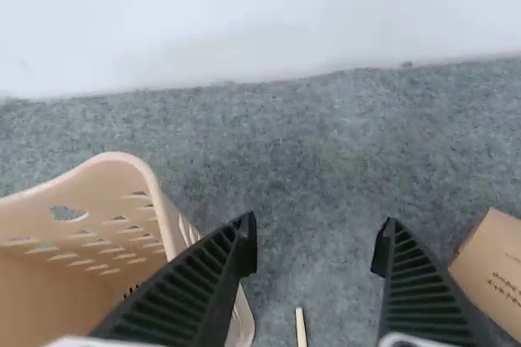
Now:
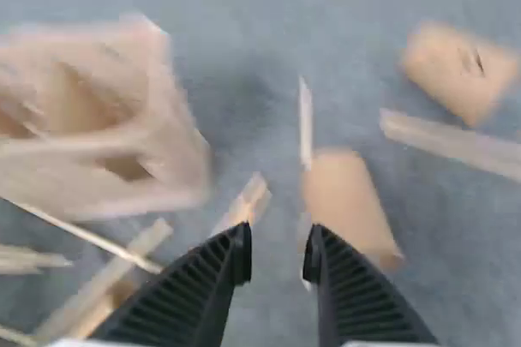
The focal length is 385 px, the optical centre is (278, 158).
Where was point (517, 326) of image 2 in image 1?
out of view
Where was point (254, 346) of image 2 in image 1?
out of view
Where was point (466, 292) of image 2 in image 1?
out of view
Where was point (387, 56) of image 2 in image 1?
hidden
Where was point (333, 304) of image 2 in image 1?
on the gripper
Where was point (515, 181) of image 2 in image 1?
out of view
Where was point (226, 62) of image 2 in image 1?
hidden
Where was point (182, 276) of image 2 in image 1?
on the gripper
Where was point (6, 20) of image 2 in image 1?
out of view
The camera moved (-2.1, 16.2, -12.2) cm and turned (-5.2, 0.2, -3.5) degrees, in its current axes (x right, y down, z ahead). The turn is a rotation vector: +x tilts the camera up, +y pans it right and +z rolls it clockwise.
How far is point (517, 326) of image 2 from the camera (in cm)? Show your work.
In image 1: out of view, so can't triangulate
Depth ~ 30.3 cm
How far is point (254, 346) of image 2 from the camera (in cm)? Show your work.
In image 1: out of view, so can't triangulate
Depth ~ 30.3 cm
